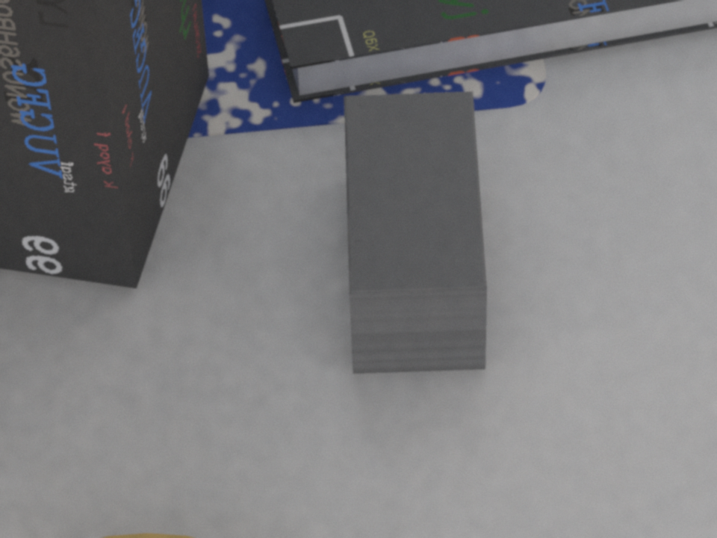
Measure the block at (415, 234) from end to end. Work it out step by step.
Actual size ≈ 7.0 cm
Edges: (411, 93), (420, 370)
Size in pixels = √((420 - 411)² + (370 - 93)²) = 277 px
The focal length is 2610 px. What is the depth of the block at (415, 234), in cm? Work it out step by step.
Distance from the camera = focal length · actual size / size in pixels = 2610 · 7.0 / 277 = 66.0 cm
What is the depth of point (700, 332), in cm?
63.8
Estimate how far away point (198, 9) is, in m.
0.673
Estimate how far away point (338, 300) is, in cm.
64.8
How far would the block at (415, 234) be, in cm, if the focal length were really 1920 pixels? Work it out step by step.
Distance from the camera = focal length · actual size / size in pixels = 1920 · 7.0 / 277 = 48.5 cm
